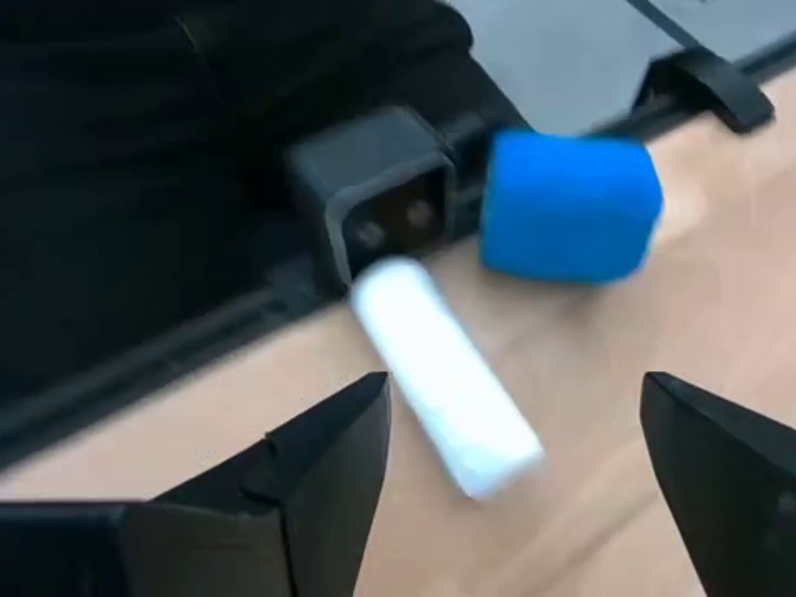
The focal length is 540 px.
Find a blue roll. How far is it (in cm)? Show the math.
Pixel: (571, 209)
Opposite edges: (485, 201), (658, 216)
Size in pixels = sqrt((658 - 485)^2 + (216 - 201)^2) = 174 px
Actual size: about 5.6 cm
Distance = focal length * actual size / size in pixels = 540 * 5.6 / 174 = 17.4 cm
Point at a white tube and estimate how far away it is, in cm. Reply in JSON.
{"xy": [480, 431], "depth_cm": 14.4}
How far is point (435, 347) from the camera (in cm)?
15.8
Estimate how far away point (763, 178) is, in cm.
25.0
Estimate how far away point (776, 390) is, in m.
0.20
